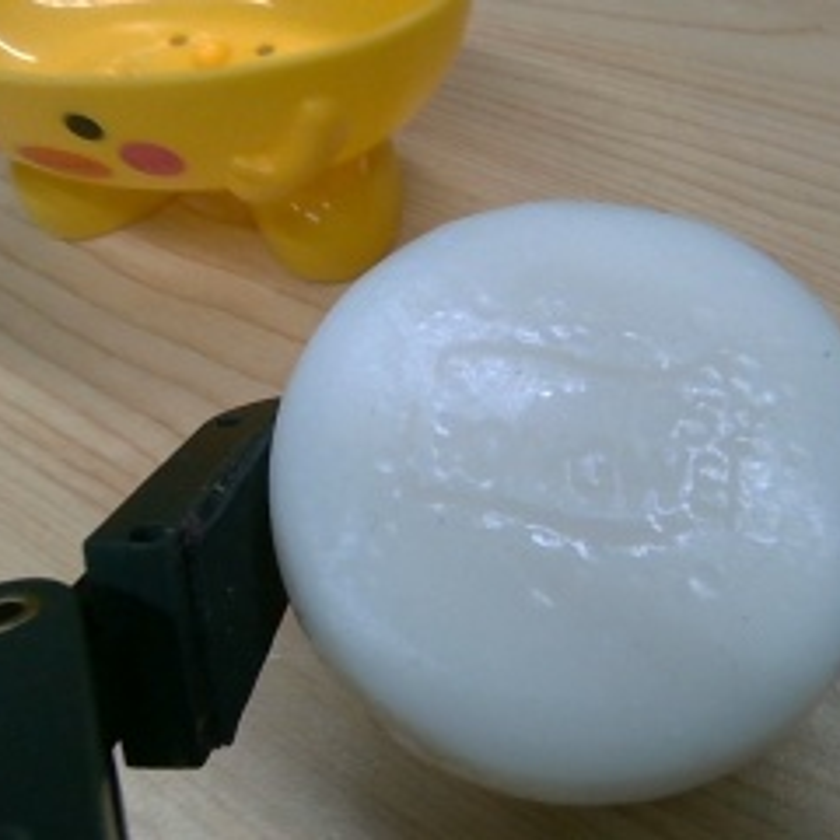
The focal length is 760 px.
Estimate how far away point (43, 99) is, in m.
0.11
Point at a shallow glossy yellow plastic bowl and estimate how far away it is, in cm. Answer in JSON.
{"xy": [148, 99], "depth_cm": 11.0}
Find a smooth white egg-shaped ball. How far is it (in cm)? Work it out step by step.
Position in the image: (586, 474)
Opposite edges: (365, 278), (801, 713)
Span in the image = √((801 - 365)² + (713 - 278)²) = 616 px
True span ≈ 6.0 cm
Depth = focal length · true span / span in the image = 760 · 6.0 / 616 = 7.4 cm
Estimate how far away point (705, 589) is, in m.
0.07
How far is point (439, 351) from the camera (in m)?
0.08
